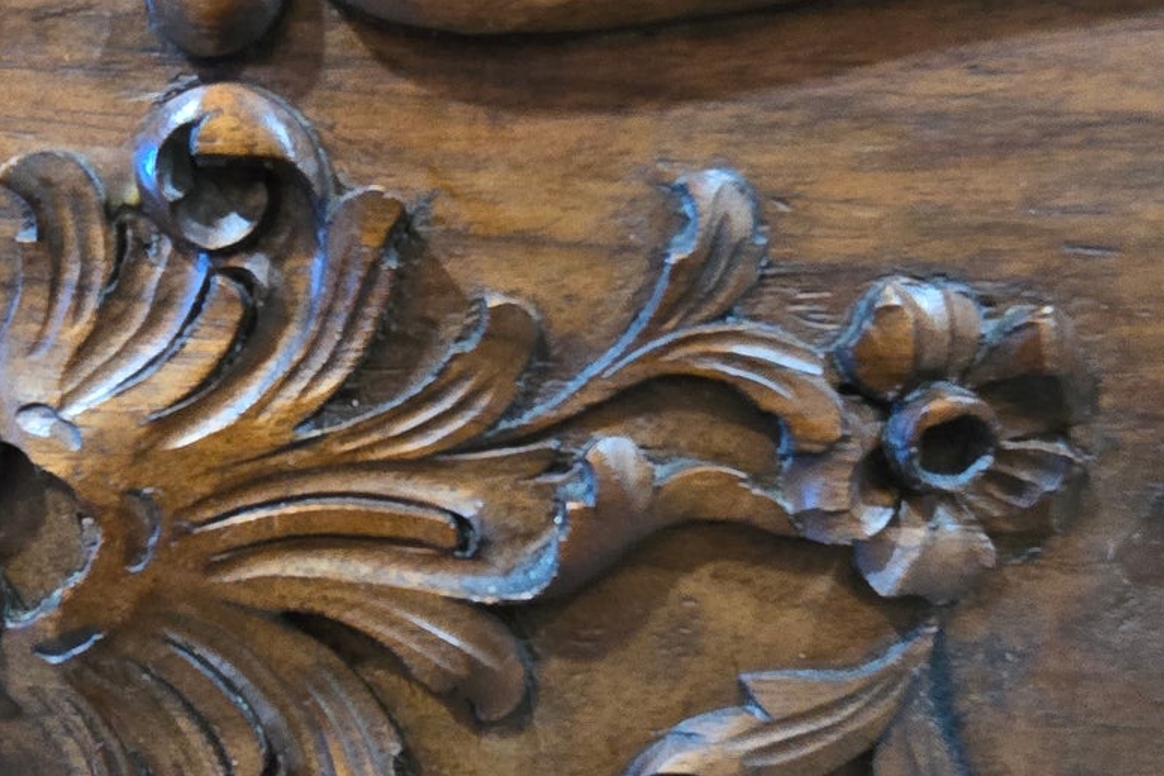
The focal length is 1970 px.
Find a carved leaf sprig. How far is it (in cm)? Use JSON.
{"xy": [827, 742], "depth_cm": 23.5}
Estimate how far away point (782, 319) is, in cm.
23.1
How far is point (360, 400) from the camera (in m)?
0.23
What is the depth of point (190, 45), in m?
0.23
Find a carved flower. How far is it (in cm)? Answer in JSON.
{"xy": [943, 435], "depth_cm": 23.2}
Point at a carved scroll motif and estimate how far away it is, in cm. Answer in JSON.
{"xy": [363, 548], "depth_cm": 23.3}
